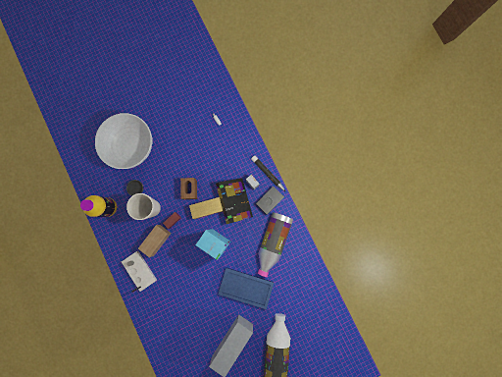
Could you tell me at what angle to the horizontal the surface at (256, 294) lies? About 0°.
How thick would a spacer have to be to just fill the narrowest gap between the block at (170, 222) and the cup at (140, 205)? About 1.3 inches.
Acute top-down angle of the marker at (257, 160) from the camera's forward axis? About 42°.
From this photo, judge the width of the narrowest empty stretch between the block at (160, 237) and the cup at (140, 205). About 1.1 inches.
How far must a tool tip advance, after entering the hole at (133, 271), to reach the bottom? About 0.2 inches.
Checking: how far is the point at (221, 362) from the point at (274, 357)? About 5.7 inches.
